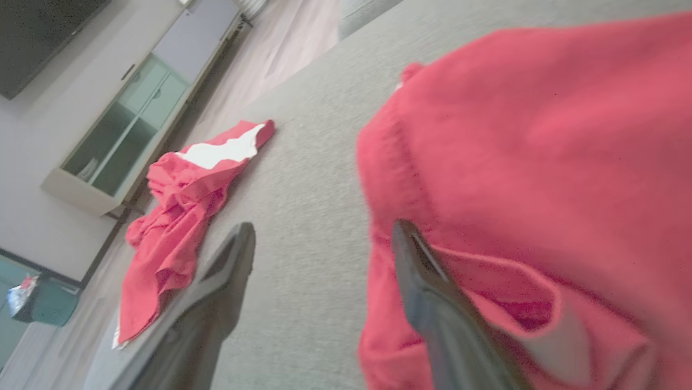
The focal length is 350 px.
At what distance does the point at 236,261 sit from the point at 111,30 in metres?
3.093

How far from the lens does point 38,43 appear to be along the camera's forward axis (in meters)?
1.905

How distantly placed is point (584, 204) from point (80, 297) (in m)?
2.465

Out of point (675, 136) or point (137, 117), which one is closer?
point (675, 136)

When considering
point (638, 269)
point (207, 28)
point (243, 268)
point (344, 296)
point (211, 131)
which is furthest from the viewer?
point (207, 28)

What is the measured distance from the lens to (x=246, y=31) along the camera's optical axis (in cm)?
308.9

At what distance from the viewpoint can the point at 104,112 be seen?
1938 mm

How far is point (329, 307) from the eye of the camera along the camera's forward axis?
0.178 metres

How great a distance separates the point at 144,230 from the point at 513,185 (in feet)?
1.313

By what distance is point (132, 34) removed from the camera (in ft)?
8.244

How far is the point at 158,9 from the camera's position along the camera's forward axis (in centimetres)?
272.9

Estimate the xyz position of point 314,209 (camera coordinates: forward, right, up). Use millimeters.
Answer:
(227, -21, -10)

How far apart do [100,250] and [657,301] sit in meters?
2.522

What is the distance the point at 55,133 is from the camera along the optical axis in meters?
1.962

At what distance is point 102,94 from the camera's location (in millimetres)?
2233

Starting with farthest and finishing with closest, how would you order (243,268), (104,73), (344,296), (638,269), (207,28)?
(207,28)
(104,73)
(344,296)
(243,268)
(638,269)

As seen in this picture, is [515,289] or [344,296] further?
[344,296]

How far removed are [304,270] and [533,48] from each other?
0.155 metres

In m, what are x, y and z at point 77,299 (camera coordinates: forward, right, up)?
(1.817, -1.533, -0.594)

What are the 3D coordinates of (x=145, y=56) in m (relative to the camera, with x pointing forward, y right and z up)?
(2.193, -1.325, 0.917)

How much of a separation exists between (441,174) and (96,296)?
215.9 centimetres

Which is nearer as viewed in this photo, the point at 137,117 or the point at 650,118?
the point at 650,118

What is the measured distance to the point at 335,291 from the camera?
0.180 metres
